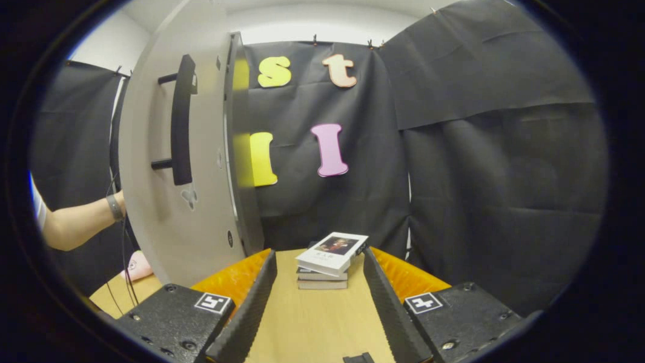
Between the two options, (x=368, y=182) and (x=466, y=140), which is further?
(x=368, y=182)

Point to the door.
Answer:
(184,155)

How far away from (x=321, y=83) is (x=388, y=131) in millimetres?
432

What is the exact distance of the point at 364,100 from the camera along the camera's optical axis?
0.883 meters

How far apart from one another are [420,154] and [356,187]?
38.3cm

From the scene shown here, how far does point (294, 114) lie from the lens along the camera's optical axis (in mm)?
859

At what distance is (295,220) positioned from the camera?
2.953 ft

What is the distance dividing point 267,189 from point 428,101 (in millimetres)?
920

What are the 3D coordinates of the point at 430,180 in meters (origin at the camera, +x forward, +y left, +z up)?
(0.877, -0.544, 0.004)

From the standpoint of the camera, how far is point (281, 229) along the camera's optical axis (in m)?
0.899

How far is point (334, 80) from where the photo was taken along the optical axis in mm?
870

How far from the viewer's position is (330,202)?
911mm

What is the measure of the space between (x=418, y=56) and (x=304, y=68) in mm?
608

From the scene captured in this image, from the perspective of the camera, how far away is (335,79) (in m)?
0.870

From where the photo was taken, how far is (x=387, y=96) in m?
0.893

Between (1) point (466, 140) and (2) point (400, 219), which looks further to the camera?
(2) point (400, 219)

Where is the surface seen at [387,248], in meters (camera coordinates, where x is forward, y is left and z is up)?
(0.999, -0.366, -0.427)
